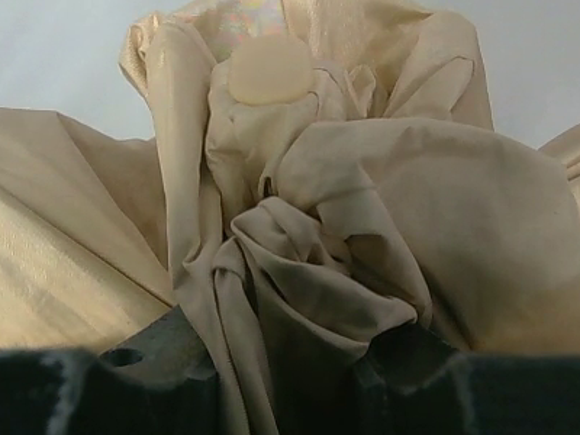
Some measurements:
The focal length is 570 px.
distance from camera to the spot at pixel (52, 428): 4 cm
range to the spot at pixel (445, 7): 54 cm
distance from the spot at pixel (445, 7) to the spot at pixel (390, 164): 49 cm
